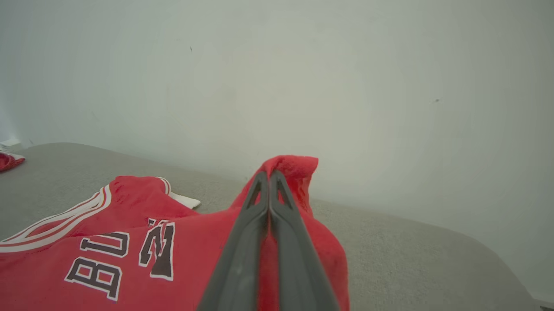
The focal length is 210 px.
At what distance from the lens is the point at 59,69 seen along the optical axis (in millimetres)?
652

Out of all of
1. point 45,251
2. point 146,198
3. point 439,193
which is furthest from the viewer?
point 439,193

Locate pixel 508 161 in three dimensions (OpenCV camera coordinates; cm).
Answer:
(49.6, -2.0, 43.6)

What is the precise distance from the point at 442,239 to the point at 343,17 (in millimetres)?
452

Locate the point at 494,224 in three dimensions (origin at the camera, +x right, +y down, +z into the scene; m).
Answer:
(0.526, 0.130, 0.495)

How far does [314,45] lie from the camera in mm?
446

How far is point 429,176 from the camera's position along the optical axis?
493 mm

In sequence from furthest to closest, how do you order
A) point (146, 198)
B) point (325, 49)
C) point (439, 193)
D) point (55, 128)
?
point (55, 128) → point (439, 193) → point (325, 49) → point (146, 198)

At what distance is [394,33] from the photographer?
403mm

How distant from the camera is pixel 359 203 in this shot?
0.566 meters

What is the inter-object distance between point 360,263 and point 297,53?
0.426 meters

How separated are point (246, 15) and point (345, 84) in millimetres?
261

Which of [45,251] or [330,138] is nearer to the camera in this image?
[45,251]

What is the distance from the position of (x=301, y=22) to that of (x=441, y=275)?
50.7 centimetres

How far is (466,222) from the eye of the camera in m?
0.512

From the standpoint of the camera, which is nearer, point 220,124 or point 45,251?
point 45,251

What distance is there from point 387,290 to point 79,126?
1004 mm

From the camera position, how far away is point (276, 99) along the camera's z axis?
51.4cm

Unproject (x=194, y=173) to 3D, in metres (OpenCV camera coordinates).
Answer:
(-0.182, 0.005, 0.461)

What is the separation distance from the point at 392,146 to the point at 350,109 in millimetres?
129

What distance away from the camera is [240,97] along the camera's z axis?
0.535 metres

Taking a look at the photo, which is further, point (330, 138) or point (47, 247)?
point (330, 138)

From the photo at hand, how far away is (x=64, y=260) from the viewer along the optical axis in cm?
21.5
